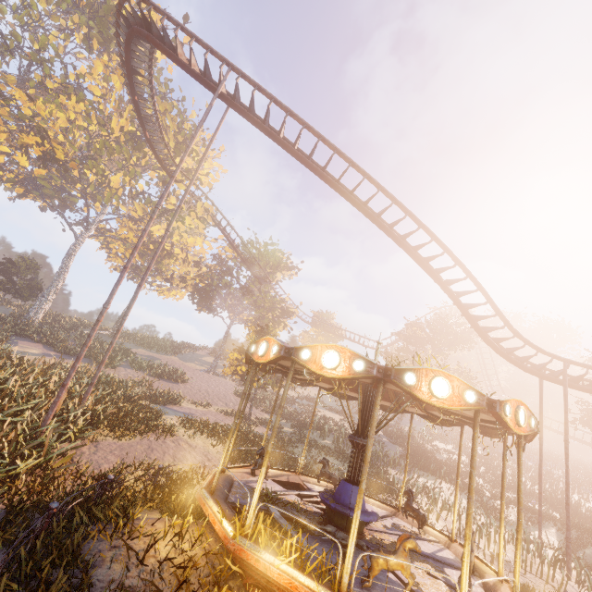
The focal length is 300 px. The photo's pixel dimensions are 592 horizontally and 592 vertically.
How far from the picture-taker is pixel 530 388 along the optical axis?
5650cm

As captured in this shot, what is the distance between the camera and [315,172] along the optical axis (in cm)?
1472

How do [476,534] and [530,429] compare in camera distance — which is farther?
[476,534]

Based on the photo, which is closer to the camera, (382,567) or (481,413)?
(382,567)

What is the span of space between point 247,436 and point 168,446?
5700mm

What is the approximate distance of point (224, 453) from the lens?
7.34 metres

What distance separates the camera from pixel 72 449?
8.70 metres

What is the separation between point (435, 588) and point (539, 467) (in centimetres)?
1445

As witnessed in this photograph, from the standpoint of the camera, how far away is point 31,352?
2138cm

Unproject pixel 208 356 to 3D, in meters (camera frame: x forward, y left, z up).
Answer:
(48.41, 14.29, -9.91)

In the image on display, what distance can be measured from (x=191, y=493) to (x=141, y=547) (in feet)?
13.7

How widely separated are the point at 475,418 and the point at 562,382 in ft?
49.9

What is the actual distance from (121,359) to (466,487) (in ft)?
103

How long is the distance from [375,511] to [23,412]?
1085 centimetres

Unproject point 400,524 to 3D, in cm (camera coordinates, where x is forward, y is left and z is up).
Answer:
(947, -336, -729)

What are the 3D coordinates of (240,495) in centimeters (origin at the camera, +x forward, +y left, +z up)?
(777, 147, -523)

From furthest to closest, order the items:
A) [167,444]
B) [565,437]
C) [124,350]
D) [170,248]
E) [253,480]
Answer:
[170,248]
[124,350]
[565,437]
[167,444]
[253,480]

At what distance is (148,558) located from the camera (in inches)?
197

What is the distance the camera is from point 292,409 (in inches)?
1187

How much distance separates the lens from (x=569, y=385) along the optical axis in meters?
15.8

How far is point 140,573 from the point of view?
4.72 m

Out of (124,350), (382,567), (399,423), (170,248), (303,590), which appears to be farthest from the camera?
(170,248)
